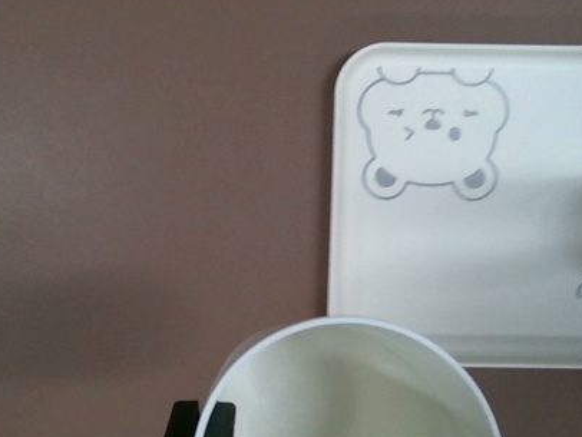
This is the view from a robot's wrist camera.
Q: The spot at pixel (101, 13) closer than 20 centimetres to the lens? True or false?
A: False.
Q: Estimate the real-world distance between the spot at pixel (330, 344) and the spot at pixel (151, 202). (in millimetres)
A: Roughly 221 millimetres.
